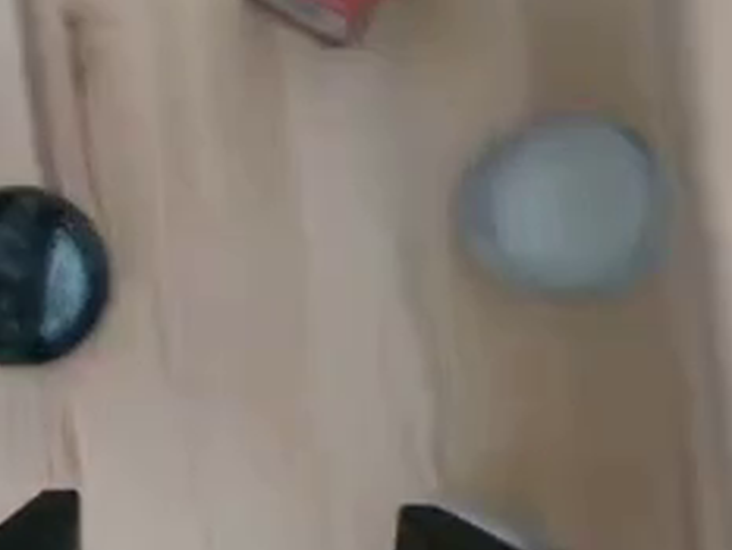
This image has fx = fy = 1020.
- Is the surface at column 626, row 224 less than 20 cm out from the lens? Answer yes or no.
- No
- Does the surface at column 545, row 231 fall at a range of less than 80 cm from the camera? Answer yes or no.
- Yes
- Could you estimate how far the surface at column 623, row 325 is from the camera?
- 39.1 cm
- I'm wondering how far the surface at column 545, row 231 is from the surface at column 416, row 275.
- 4.7 cm
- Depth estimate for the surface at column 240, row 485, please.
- 35.4 cm
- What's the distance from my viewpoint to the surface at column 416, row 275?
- 37.3 cm
